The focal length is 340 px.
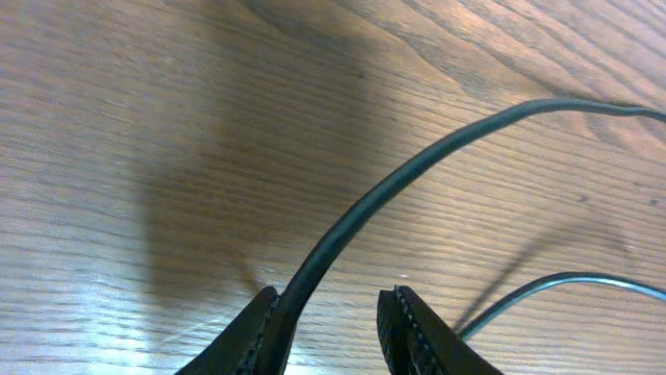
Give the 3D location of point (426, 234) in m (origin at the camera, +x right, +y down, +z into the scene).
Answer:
(0.039, 0.020, 0.145)

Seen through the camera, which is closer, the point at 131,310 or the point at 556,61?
the point at 131,310

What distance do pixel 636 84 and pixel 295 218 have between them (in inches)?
8.22

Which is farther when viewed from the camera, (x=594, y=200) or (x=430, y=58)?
(x=594, y=200)

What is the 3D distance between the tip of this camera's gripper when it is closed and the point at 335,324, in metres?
0.042

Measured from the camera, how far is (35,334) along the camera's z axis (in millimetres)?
101

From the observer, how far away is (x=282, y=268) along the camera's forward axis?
12.6 cm

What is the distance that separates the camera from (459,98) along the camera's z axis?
151 mm

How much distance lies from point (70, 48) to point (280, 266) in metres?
0.098

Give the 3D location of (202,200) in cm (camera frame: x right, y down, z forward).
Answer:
(-4.6, 0.4, 11.7)

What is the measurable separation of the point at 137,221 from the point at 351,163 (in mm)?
78

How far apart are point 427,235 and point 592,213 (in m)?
0.105

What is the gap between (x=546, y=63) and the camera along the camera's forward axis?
0.169 metres

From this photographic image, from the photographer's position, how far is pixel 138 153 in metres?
0.110

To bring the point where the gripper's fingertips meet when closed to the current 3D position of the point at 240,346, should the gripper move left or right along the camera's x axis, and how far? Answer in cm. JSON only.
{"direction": "left", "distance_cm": 1.7}

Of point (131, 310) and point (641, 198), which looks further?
point (641, 198)

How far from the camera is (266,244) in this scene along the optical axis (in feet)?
0.407

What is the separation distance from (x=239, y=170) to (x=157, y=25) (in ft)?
0.179

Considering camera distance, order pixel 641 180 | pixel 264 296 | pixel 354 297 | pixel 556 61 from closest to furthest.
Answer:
1. pixel 264 296
2. pixel 354 297
3. pixel 556 61
4. pixel 641 180

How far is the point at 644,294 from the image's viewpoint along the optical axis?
193mm

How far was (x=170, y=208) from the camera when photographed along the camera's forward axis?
0.113 meters

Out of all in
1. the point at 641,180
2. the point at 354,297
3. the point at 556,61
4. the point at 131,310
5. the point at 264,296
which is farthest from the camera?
the point at 641,180

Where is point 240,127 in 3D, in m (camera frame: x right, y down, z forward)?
(-0.034, -0.022, 0.121)

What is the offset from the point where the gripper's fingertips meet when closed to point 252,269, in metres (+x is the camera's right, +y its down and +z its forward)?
(-0.029, -0.004, 0.027)

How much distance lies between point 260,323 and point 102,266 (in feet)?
0.224

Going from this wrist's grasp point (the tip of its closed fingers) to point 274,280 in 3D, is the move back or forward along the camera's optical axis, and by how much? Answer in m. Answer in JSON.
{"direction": "forward", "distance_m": 0.030}

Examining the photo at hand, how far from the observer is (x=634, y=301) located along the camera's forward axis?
7.50 inches
